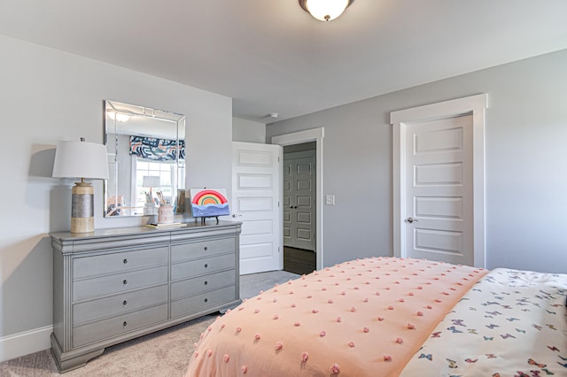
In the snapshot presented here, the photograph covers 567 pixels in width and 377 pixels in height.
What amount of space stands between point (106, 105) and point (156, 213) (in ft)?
3.53

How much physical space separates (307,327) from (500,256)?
8.17 ft

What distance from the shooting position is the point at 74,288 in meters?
1.97

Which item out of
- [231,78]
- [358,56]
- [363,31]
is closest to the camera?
[363,31]

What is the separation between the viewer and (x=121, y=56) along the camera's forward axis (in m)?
2.40

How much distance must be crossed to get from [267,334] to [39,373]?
1980 mm

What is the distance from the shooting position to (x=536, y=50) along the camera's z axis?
91.3 inches

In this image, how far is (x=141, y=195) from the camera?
273 cm

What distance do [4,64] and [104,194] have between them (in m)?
1.15

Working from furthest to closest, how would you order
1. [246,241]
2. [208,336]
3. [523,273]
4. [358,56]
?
1. [246,241]
2. [358,56]
3. [523,273]
4. [208,336]

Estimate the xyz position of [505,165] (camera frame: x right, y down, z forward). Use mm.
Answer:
(2010, -213, 2564)

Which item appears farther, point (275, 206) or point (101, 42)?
point (275, 206)

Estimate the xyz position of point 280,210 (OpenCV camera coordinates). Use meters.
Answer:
(-0.05, 0.35, 4.59)

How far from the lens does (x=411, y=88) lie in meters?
3.14

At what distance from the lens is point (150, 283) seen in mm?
2316

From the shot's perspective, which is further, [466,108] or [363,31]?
[466,108]

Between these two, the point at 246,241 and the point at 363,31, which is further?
the point at 246,241

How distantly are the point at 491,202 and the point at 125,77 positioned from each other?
3605 millimetres

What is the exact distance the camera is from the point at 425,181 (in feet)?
10.2

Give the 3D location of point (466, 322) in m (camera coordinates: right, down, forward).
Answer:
(0.62, 0.45, 0.96)

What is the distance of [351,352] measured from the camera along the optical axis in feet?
2.79

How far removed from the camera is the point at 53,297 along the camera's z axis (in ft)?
7.34

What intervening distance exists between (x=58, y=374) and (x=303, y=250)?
15.3 feet
